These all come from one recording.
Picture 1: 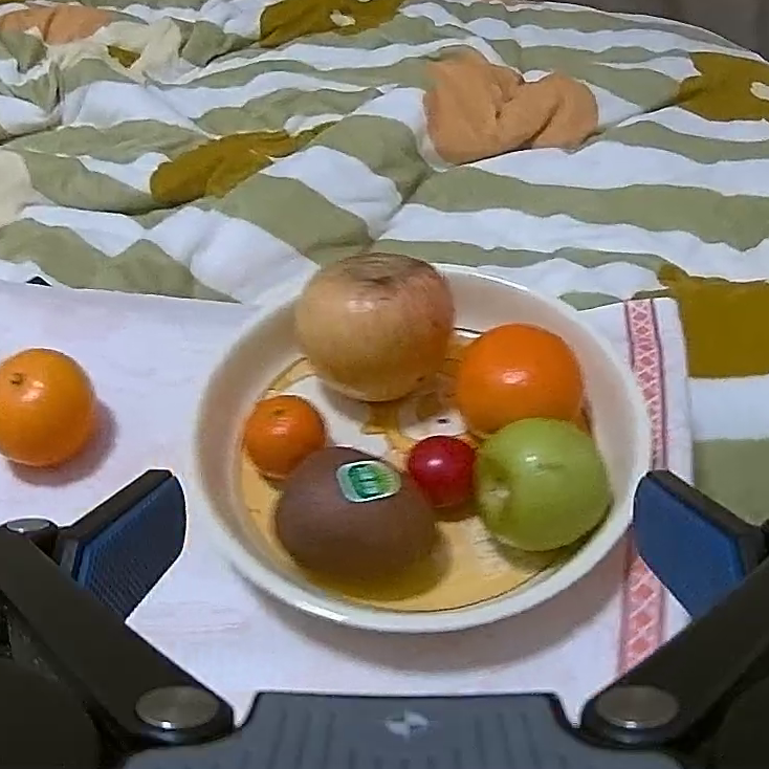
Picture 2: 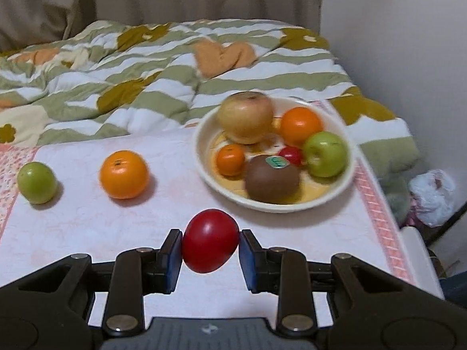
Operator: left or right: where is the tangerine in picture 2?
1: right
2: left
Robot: 2: left
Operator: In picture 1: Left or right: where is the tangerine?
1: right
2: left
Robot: 1: right
